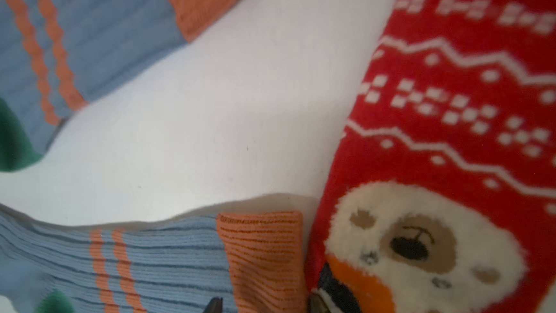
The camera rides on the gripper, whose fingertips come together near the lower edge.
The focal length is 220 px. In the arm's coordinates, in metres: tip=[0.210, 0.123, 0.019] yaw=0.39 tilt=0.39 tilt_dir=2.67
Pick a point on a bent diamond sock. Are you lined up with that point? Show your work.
Bent diamond sock: pixel (49, 53)
Where the gripper would land: (259, 309)
Gap right in the picture ≈ -0.118 m
Gap up in the picture ≈ 0.112 m
Picture right, in the arm's axes = (cos(yaw), sin(yaw)) = (cos(0.39), sin(0.39)) = (0.925, 0.380)
Picture up, in the arm's axes = (-sin(yaw), cos(yaw)) = (-0.380, 0.925)
Move = gap right × picture right + gap up × picture up = -0.118 × (0.925, 0.380) + 0.112 × (-0.380, 0.925) = (-0.152, 0.059) m
New position = tip + move = (0.210, 0.123) + (-0.152, 0.059) = (0.058, 0.182) m
Length of the move = √((-0.152)² + 0.059²) = 0.163 m
Lined up (within 0.02 m)? 0.163 ≥ 0.02, so no
